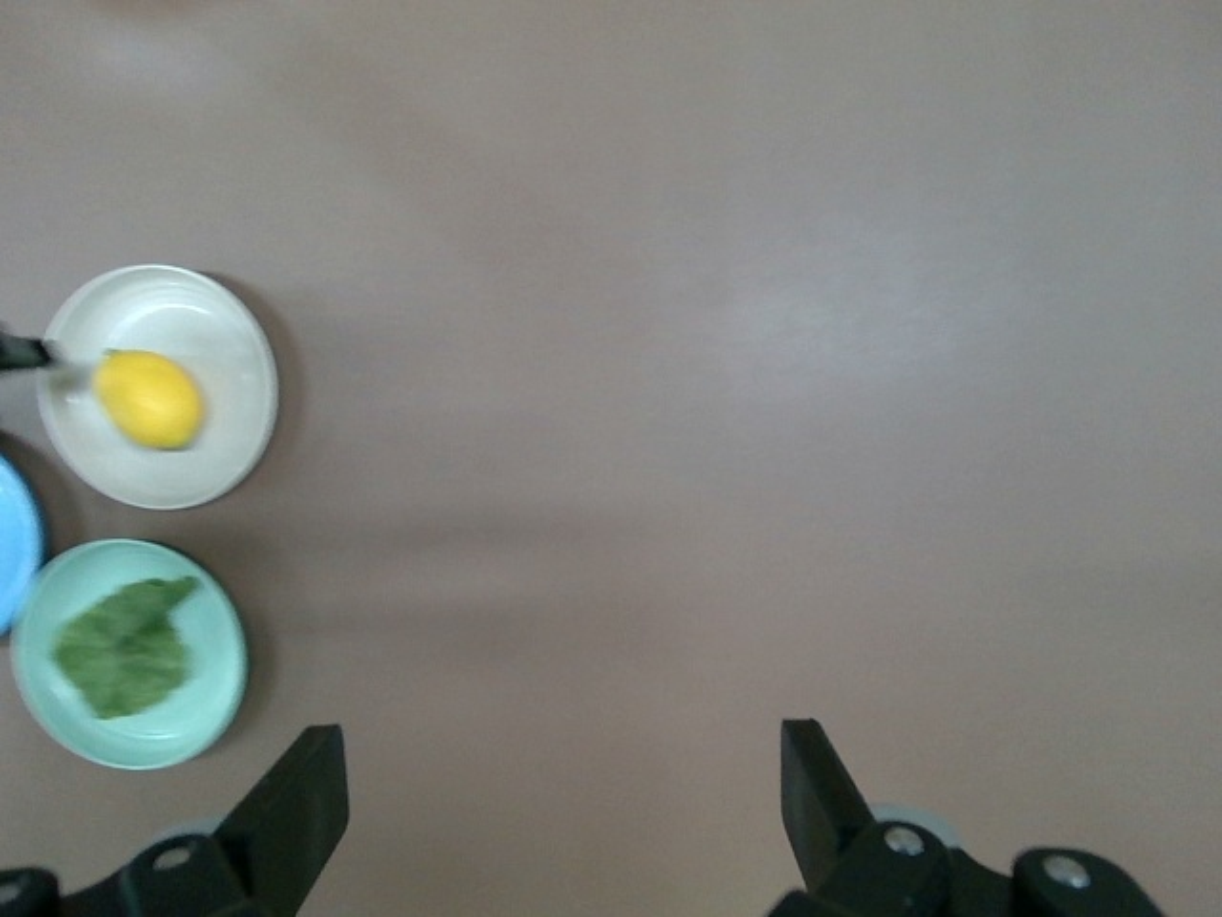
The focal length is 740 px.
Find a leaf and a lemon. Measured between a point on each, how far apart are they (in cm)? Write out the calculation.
Leaf: pixel (121, 650), depth ≈ 61.3 cm
Lemon: pixel (149, 396), depth ≈ 57.8 cm
Difference in the image plane ≈ 21.5 cm
Depth difference = 61.3 − 57.8 = 3.5 cm
Straight-line distance = √(difference in the image plane² + depth difference²) = √(21.5² + 3.5²) = 21.8 cm
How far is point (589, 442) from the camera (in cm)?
60.0
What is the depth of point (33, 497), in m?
0.640
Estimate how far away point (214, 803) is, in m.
0.653
